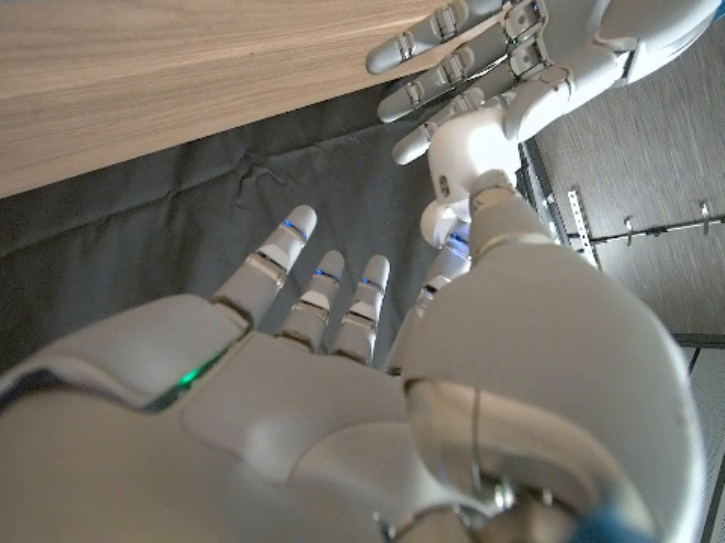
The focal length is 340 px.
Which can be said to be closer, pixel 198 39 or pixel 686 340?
pixel 198 39

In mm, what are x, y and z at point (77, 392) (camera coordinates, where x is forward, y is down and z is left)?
(56, 18, 46)

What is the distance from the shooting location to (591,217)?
1806mm

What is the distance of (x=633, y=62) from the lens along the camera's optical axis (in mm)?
164

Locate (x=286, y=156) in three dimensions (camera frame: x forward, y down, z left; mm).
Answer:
(559, -174, 123)

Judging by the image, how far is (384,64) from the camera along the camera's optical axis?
23.6 centimetres

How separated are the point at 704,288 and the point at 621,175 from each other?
650 millimetres

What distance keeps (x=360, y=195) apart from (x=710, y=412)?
5.961ft

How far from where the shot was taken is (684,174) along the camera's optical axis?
1.45 m

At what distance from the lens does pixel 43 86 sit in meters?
0.26

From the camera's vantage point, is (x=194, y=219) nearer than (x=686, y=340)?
Yes

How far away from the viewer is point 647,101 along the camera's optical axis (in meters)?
1.44

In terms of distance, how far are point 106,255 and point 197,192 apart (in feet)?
0.43

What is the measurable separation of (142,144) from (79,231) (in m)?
0.12

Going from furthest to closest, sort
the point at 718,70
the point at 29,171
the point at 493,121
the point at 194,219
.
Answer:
the point at 718,70, the point at 194,219, the point at 29,171, the point at 493,121

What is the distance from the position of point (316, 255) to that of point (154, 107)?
11.42 inches

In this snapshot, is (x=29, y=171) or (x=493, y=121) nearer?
(x=493, y=121)

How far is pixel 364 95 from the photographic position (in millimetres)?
658

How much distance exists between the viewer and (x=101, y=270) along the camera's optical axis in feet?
1.36

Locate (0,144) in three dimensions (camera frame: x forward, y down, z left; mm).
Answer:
(296, -99, 304)

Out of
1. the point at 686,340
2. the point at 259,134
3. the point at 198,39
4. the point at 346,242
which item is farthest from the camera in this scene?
the point at 686,340

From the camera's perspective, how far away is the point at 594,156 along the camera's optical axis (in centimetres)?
167.1

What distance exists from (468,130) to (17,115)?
13.58 inches
